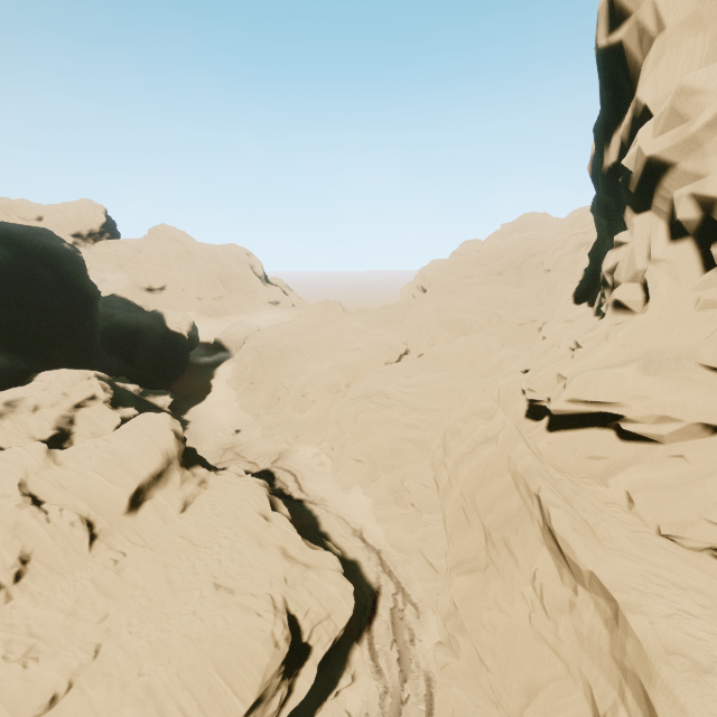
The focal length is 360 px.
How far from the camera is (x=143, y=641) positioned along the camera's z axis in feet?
51.2

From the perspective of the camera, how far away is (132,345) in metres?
62.8

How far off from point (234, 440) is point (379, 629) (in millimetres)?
29697

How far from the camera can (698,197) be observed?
8.80 m

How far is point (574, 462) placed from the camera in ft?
38.5

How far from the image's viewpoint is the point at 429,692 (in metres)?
20.2

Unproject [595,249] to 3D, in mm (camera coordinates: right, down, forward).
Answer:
(11949, -5508, 18078)

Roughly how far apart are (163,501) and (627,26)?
30609mm

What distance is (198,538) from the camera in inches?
872

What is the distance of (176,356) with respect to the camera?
212 feet

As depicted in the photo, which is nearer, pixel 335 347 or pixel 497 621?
pixel 497 621

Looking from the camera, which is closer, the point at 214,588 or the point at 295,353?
the point at 214,588

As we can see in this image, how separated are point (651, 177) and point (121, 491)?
28971mm

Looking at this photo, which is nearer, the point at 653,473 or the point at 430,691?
the point at 653,473

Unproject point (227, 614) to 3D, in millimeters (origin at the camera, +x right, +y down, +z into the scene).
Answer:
(-6229, 12217, 17109)

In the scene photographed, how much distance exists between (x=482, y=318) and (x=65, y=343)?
5547cm

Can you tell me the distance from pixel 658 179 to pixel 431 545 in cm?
2438

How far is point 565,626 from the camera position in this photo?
979 centimetres

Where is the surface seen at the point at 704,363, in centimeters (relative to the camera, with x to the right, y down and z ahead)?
(923, 13, 958)

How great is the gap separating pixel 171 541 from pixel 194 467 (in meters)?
7.04

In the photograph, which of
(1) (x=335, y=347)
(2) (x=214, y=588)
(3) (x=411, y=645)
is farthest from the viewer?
(1) (x=335, y=347)

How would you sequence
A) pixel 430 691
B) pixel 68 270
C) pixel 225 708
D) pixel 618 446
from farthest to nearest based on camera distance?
pixel 68 270
pixel 430 691
pixel 225 708
pixel 618 446

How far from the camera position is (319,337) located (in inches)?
2045
